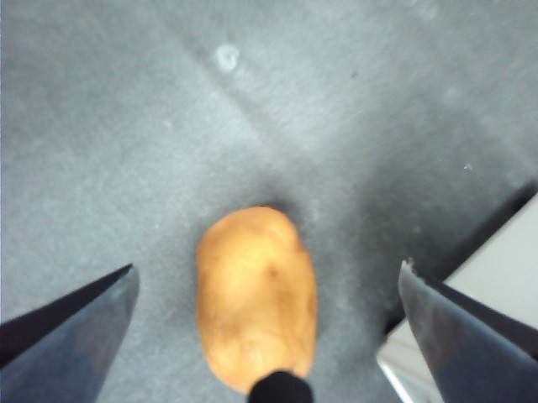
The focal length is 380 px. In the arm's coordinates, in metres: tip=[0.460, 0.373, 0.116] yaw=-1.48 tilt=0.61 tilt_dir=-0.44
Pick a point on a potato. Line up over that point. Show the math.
Potato: at (256, 306)
Going straight down, the gripper lands at: (246, 269)
Error right in the image ≈ 0.004 m
Error up in the image ≈ -0.015 m
Image right, in the arm's axes = (cos(yaw), sin(yaw)) = (cos(-1.48), sin(-1.48)) = (0.091, -0.996)
Image up, in the arm's axes = (-sin(yaw), cos(yaw)) = (0.996, 0.091)
Move = error right * image right + error up * image up = 0.004 * (0.091, -0.996) + (-0.015) * (0.996, 0.091) = (-0.015, -0.005) m
Goal = tip + move = (0.460, 0.373) + (-0.015, -0.005) = (0.445, 0.368) m
Length of the move = sqrt((-0.015)^2 + (-0.005)^2) = 0.016 m
Lined up to begin with (within 0.02 m)? 0.016 < 0.02, so yes
